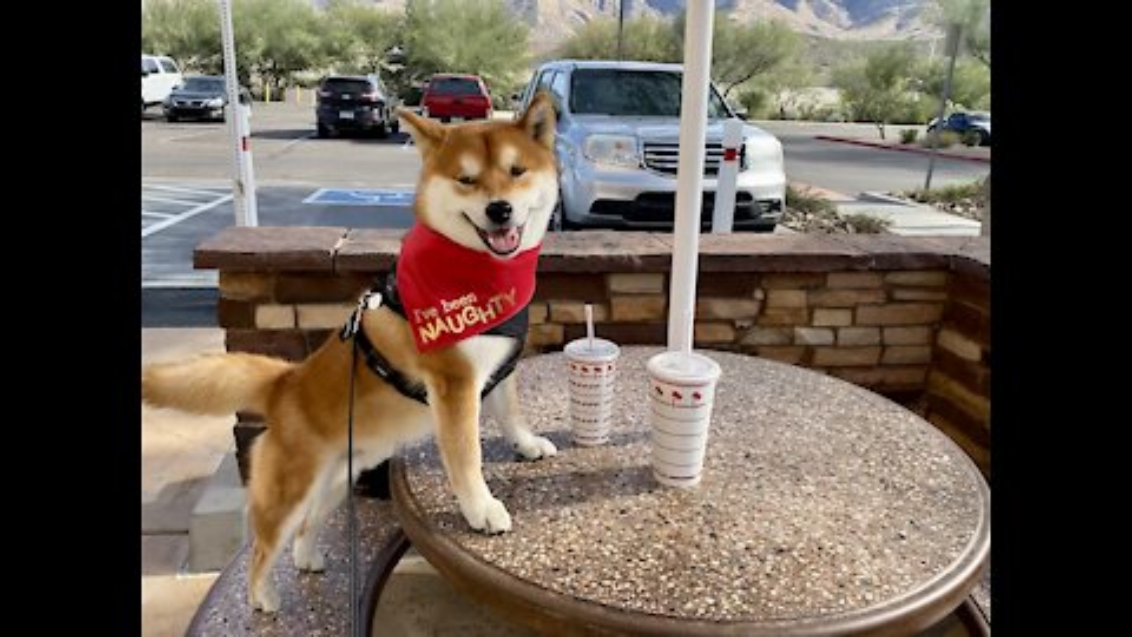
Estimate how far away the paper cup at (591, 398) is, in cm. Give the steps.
Edges: (593, 337), (592, 445)
Real size ~ 21.7 cm
Size in the image = sqrt((593 - 592)**2 + (445 - 337)**2) = 108 px
Focal length ~ 770 px
Depth = focal length * real size / size in the image = 770 * 21.7 / 108 = 154.7 cm
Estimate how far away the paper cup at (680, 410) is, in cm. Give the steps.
Edges: (684, 351), (684, 487)
Real size ~ 24.1 cm
Size in the image = 487 - 351 = 136 px
Depth = focal length * real size / size in the image = 770 * 24.1 / 136 = 136.4 cm
